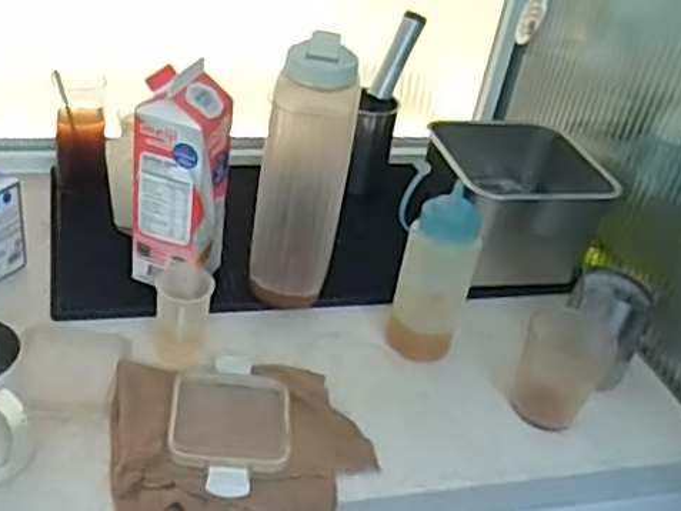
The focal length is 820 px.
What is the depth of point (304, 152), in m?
0.752
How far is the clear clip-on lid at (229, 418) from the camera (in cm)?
71.4
